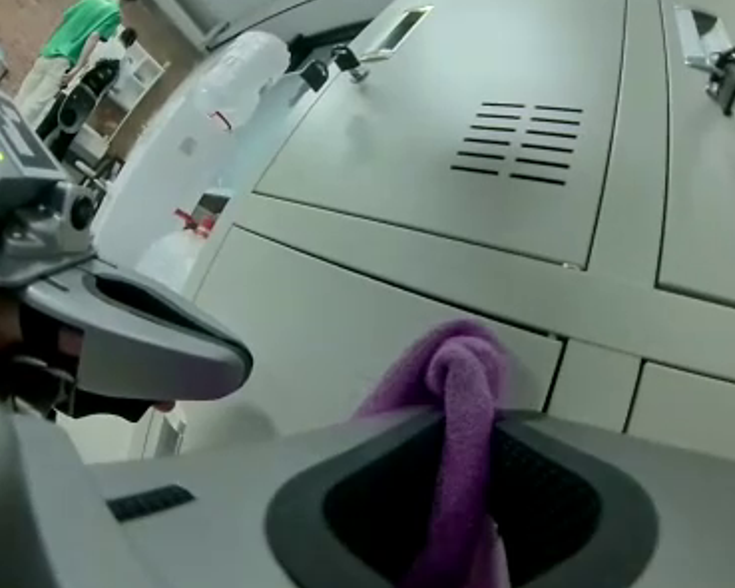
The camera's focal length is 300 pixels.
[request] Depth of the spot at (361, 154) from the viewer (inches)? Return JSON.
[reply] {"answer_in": 7.9}
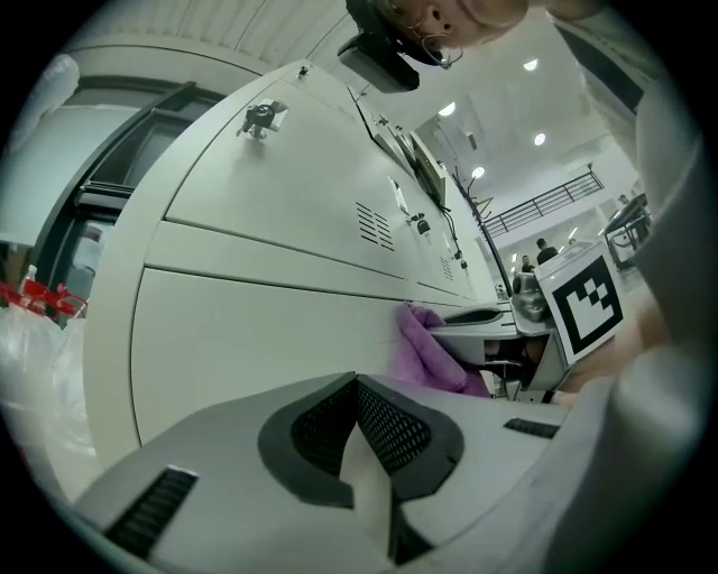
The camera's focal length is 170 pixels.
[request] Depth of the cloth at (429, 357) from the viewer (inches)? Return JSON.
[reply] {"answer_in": 6.1}
